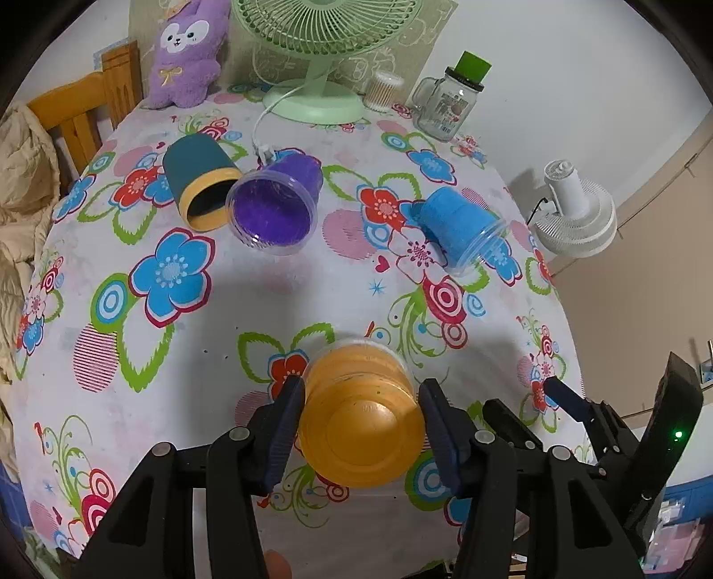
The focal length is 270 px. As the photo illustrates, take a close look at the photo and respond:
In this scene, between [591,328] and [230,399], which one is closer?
[230,399]

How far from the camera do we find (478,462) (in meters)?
0.068

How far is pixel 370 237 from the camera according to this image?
0.270m

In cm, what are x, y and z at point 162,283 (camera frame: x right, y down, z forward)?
(-16.8, -2.4, 18.9)

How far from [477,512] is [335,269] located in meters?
0.219

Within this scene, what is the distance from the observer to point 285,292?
0.725 feet

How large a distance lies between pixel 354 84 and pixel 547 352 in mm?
579

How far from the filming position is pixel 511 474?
0.056 m

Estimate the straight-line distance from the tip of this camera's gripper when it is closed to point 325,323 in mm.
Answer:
97

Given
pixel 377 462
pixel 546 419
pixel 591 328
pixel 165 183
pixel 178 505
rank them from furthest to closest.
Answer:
pixel 591 328 > pixel 546 419 > pixel 165 183 > pixel 377 462 > pixel 178 505

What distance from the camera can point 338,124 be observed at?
0.352 metres

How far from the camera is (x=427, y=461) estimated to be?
7.73 inches

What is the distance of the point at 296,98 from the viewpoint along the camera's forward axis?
324 millimetres

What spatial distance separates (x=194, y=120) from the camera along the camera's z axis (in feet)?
0.921

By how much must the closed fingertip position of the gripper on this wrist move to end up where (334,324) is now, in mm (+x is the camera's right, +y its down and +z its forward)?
(-20, -24, 92)

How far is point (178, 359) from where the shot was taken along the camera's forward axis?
0.173 metres

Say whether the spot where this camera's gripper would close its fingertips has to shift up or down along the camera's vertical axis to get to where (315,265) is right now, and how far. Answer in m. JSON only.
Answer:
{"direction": "up", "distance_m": 0.075}

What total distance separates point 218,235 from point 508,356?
317mm

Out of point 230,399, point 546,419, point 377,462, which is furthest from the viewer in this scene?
point 546,419

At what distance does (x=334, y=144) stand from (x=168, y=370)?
0.335 metres

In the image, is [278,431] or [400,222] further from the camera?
[400,222]

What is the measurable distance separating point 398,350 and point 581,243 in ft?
2.208

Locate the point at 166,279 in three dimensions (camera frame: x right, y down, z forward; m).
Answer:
(-0.166, -0.027, 0.192)

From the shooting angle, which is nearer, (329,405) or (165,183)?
(329,405)

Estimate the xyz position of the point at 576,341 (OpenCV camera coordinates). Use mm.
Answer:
(1044, 146, 1010)

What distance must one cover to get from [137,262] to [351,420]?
23.4 centimetres

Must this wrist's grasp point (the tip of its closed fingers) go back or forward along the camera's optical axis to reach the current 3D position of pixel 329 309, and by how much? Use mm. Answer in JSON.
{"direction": "forward", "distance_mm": 96}
